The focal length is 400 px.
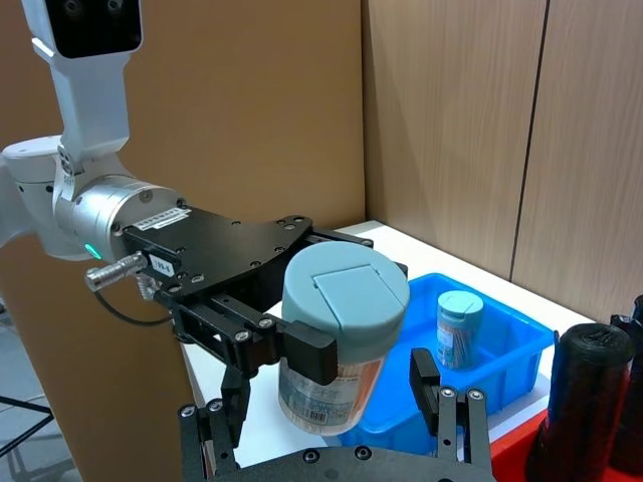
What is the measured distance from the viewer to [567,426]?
262mm

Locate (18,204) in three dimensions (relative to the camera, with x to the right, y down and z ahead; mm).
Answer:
(-215, -27, 279)

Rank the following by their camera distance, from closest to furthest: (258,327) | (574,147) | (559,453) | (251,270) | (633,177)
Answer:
(258,327)
(251,270)
(559,453)
(633,177)
(574,147)

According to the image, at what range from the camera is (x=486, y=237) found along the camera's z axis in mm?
668

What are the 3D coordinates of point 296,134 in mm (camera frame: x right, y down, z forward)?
(-46, -218, 799)

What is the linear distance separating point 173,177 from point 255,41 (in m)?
0.283

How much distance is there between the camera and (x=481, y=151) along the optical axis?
2.071 feet

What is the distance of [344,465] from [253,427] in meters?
0.338

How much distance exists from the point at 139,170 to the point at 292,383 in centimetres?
61.4

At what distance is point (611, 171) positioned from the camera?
1.562 feet

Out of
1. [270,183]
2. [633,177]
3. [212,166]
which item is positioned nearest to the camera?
[633,177]

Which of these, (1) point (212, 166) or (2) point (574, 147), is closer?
(2) point (574, 147)

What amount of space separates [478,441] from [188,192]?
69.2 centimetres

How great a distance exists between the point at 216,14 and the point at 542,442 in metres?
0.723

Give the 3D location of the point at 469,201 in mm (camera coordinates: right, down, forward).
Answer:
(258, -69, 678)

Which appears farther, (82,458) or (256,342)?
(82,458)

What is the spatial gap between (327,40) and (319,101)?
11.4cm

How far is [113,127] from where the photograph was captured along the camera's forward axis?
0.720ft

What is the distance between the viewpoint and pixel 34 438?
4.125 feet

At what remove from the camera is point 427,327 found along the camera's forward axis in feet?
1.758

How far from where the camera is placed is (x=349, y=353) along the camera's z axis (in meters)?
0.144

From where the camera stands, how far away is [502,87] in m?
0.570

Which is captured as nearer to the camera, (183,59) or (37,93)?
(37,93)
